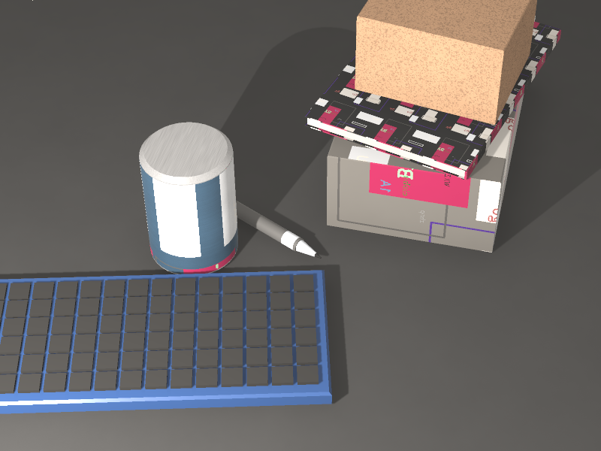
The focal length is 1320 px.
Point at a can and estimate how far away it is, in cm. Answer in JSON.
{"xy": [189, 198], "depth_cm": 102.9}
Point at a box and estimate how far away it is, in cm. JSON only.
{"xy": [445, 52], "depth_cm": 106.2}
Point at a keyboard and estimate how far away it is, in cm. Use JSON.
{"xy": [164, 342], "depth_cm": 102.1}
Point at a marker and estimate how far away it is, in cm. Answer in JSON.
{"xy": [273, 230], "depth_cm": 111.7}
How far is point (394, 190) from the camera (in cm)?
108.9
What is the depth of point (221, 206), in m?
1.051
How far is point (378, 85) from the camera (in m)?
1.112
